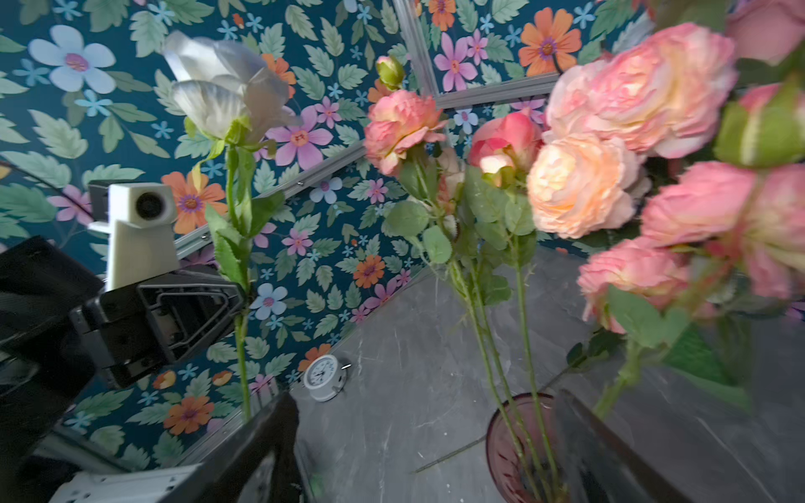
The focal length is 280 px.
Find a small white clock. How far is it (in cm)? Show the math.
Position in the image: (325, 376)
Endpoints: (313, 362), (336, 394)
Apparent size = √((336 − 313)² + (394 − 362)²) = 39 px
Real size ≈ 9.0 cm
Depth = focal length × real size / apparent size = 280 × 9.0 / 39 = 64.6 cm
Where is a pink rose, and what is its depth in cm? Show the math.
Position in the image: (403, 116)
Endpoints: (367, 150), (435, 103)
Apparent size = √((435 − 367)² + (150 − 103)²) = 83 px
Real size ≈ 6.8 cm
Depth = focal length × real size / apparent size = 280 × 6.8 / 83 = 22.9 cm
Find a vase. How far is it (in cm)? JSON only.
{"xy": [507, 472], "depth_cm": 26.4}
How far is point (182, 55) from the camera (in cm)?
17.0
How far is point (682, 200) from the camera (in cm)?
14.1
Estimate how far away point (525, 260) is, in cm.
28.4
